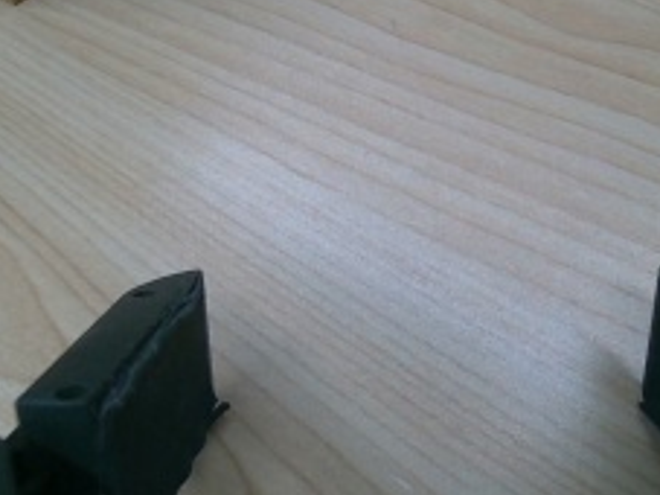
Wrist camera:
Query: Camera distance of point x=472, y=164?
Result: Roughly 12.7 centimetres
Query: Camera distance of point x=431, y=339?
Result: Roughly 10.8 centimetres
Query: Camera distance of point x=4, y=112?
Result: Roughly 14.2 centimetres
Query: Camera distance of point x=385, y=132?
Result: Roughly 13.3 centimetres
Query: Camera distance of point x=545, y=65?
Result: Roughly 14.0 centimetres
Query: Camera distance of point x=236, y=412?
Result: Roughly 10.4 centimetres
